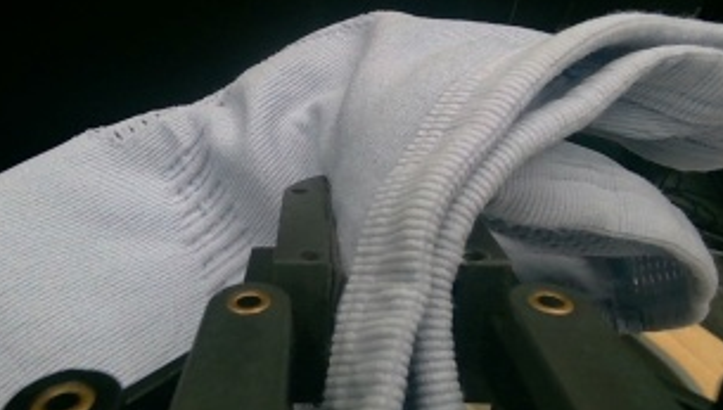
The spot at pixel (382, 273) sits 7.8 centimetres from the camera.
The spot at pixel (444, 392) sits 7.3 centimetres from the camera.
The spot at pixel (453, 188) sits 8.1 centimetres from the camera.
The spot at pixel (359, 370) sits 7.3 centimetres from the camera.
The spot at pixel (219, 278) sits 14.6 centimetres from the camera.
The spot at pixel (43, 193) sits 15.4 centimetres from the camera.
